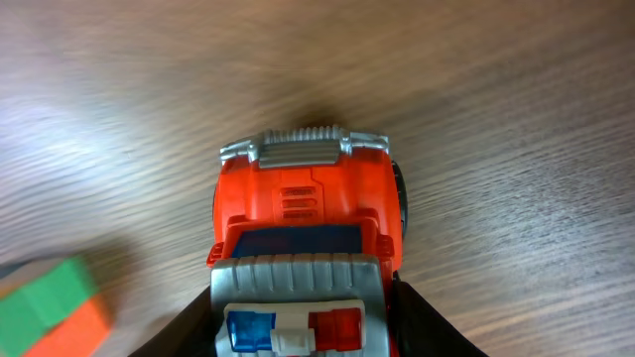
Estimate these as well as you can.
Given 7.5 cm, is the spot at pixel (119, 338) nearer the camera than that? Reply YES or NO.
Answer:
NO
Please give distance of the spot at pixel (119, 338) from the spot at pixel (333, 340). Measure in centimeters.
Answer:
~15.9 cm
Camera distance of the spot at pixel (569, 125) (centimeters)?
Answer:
~13.1 cm
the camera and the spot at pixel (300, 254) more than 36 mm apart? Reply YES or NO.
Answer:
YES
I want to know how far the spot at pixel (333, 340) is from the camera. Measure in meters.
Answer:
~0.073 m
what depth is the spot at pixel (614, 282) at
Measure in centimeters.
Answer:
~15.0 cm
